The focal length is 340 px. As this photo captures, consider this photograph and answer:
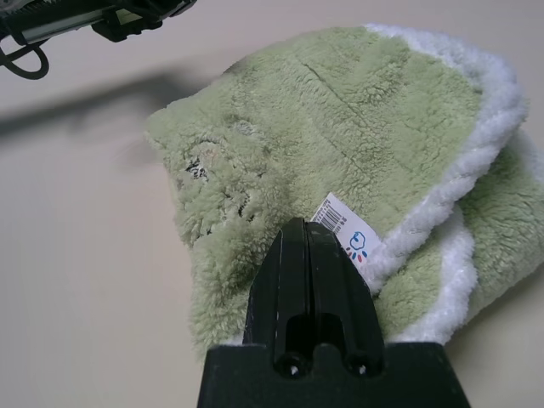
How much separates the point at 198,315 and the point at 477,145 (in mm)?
101

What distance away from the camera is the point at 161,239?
0.542 feet

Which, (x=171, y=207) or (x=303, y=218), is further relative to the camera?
(x=171, y=207)

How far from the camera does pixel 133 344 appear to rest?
0.128 meters

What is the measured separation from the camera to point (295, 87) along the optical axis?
0.496 ft

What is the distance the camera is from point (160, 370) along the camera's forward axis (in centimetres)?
12.1

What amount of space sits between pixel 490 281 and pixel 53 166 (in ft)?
0.824

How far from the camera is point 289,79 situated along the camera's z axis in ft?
0.505

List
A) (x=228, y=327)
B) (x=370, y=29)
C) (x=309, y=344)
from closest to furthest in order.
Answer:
(x=309, y=344) → (x=228, y=327) → (x=370, y=29)

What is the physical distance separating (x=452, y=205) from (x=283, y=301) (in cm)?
6.0

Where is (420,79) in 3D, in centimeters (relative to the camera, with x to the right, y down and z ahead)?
(5.7, -4.6, 12.4)

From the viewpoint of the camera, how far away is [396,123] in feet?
0.403

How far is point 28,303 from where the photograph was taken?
5.82 inches

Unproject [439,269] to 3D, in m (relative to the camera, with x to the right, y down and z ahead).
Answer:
(0.052, 0.019, 0.100)

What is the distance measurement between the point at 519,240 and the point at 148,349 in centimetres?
13.6

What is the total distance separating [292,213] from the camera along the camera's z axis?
0.426ft

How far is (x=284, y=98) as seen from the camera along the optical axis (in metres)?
0.152

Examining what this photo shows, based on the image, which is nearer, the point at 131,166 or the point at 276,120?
the point at 276,120

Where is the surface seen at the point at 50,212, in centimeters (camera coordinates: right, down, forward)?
(-12.4, 0.4, 19.1)

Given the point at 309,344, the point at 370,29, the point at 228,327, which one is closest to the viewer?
the point at 309,344

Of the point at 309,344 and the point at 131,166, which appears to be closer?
the point at 309,344

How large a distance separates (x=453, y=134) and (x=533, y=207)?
0.035 metres
